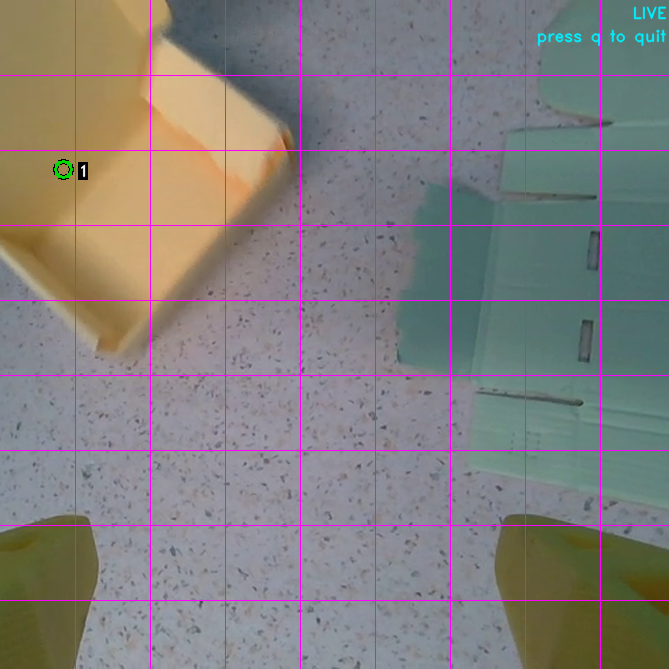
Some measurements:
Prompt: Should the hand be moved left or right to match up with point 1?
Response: Left

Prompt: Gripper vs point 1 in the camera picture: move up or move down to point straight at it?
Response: Up

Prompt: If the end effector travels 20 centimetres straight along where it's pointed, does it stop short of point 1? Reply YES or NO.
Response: YES

